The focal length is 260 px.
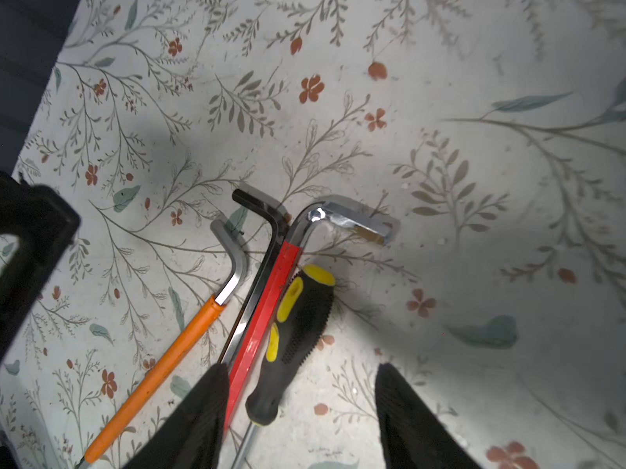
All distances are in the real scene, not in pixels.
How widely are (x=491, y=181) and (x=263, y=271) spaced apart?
126mm

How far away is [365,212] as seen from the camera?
144mm

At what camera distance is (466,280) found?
0.413 ft

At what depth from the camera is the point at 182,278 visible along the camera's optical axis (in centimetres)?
18.2

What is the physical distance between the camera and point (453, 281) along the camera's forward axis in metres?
0.13

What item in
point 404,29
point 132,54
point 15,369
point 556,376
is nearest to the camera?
point 556,376

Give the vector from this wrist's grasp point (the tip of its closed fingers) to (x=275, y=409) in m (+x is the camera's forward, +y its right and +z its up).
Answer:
(0.047, -0.016, -0.039)

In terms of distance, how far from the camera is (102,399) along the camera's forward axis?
200mm

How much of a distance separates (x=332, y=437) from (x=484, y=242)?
0.394 ft

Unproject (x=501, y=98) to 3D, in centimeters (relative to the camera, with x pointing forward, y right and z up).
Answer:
(12.6, 8.9, 6.0)

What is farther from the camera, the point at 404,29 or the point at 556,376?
the point at 404,29

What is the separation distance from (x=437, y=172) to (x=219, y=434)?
0.446 ft

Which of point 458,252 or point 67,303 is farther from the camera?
point 67,303

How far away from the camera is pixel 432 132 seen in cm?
13.5

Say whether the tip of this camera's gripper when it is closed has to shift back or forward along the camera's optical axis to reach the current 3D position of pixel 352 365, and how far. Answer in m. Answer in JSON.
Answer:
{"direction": "forward", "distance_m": 0.045}

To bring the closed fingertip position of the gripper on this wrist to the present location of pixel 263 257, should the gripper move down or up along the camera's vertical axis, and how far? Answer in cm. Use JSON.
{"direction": "up", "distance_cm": 3.5}

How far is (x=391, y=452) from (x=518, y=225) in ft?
0.34

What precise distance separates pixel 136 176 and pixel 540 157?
0.26 m

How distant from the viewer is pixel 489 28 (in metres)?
0.13

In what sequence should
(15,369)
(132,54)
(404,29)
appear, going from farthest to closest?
1. (15,369)
2. (132,54)
3. (404,29)

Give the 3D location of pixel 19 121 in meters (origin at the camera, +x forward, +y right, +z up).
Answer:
(0.283, -0.336, 0.121)

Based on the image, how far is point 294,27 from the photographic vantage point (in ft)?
0.55

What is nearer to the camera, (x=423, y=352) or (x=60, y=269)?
(x=423, y=352)

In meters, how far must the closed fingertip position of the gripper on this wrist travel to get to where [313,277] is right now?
0.04

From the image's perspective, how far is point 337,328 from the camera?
0.14 metres

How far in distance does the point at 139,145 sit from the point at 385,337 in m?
0.22

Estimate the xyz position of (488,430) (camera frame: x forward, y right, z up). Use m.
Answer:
(0.119, 0.076, -0.080)
